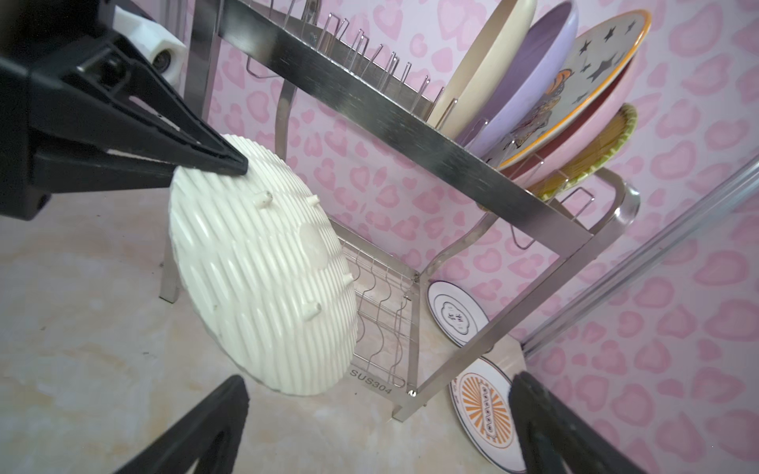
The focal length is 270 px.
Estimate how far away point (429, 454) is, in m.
0.402
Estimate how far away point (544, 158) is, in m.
0.241
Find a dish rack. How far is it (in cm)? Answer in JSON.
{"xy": [322, 64], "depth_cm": 21.3}
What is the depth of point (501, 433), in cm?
48.8
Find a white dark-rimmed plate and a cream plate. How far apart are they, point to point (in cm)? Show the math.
White dark-rimmed plate: at (459, 316), depth ≈ 68.5 cm
Cream plate: at (267, 279), depth ≈ 13.5 cm
Offset in the image plane ≈ 31.9 cm
Depth offset = 68.5 - 13.5 = 55.0 cm
Total distance = √(offset in the image plane² + depth offset²) = √(31.9² + 55.0²) = 63.6 cm
